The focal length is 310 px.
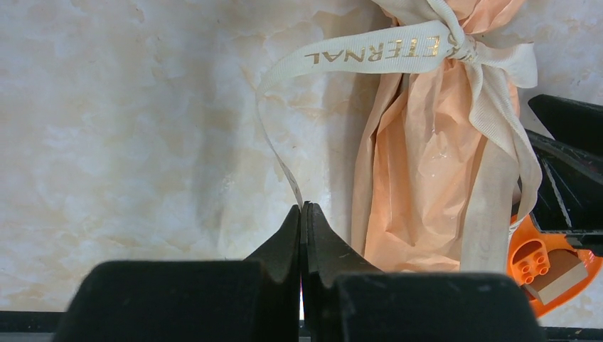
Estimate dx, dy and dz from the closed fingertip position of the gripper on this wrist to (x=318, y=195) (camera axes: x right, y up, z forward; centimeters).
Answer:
(1.0, 0.0, 9.1)

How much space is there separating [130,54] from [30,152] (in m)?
0.087

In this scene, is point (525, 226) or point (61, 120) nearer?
point (61, 120)

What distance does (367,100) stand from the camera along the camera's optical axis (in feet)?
0.720

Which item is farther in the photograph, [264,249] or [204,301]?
[264,249]

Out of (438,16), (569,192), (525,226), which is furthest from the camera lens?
(525,226)

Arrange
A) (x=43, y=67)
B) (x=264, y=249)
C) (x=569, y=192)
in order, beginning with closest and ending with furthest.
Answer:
(x=264, y=249), (x=43, y=67), (x=569, y=192)

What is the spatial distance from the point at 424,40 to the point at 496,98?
0.051 metres

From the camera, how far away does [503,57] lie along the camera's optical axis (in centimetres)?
14.3

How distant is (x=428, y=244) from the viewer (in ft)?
0.671

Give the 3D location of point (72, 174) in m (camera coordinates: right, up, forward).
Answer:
(-0.150, -0.003, 0.195)

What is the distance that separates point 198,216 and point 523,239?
0.908 ft

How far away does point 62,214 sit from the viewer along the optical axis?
203mm

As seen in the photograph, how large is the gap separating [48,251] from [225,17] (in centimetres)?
19.8

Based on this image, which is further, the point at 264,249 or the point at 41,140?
the point at 41,140

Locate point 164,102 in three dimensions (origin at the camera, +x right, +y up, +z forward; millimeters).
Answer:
(-89, 43, 192)

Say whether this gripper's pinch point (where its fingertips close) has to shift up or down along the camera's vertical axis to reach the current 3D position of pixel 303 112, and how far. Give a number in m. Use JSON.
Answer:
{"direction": "up", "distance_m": 0.059}

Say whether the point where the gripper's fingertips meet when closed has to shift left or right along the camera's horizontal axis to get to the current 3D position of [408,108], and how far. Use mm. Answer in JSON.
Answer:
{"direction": "right", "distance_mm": 52}

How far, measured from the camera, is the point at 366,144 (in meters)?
0.189

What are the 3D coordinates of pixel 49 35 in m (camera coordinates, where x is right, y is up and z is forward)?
(-0.141, 0.074, 0.167)

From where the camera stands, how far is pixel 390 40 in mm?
136

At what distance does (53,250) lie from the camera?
211mm

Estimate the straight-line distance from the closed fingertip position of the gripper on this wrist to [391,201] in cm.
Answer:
8.3

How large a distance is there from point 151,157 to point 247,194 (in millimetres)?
69

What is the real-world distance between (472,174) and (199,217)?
186 millimetres

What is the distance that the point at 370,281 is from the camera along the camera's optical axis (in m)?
0.033

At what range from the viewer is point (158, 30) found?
17.7 cm
